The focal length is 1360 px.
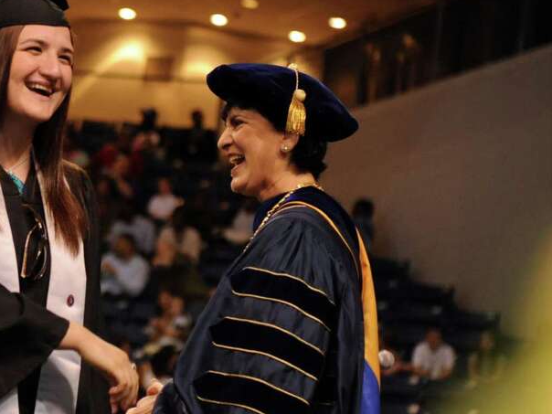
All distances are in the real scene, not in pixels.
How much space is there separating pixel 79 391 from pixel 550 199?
1163 centimetres

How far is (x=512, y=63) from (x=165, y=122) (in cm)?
906

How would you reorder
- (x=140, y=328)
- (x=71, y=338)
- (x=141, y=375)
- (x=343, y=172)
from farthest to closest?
(x=343, y=172), (x=140, y=328), (x=141, y=375), (x=71, y=338)

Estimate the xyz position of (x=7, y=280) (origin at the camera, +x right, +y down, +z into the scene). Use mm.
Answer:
(-609, 166, 3063)

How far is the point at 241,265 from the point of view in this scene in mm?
3139

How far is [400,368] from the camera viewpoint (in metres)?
12.5

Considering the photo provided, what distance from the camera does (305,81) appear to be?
3331mm

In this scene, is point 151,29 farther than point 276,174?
Yes

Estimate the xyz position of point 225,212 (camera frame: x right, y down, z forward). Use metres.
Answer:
(-0.65, 0.07, 17.34)

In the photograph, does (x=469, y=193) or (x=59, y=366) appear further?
(x=469, y=193)

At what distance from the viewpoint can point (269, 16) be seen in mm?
20470

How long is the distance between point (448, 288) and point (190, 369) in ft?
42.6

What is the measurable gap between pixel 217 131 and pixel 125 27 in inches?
88.1

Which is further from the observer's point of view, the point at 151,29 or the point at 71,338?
the point at 151,29

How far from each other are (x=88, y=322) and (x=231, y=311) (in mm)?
394

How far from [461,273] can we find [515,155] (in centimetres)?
162

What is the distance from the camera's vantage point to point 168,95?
22.9 m

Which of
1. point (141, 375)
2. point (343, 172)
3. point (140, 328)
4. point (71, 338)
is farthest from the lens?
point (343, 172)

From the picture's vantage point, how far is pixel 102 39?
22224 millimetres

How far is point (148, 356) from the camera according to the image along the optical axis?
387 inches

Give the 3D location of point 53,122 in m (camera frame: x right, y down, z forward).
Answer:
(-0.55, -0.21, 3.34)

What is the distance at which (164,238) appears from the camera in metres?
13.6

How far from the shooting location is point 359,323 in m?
3.17
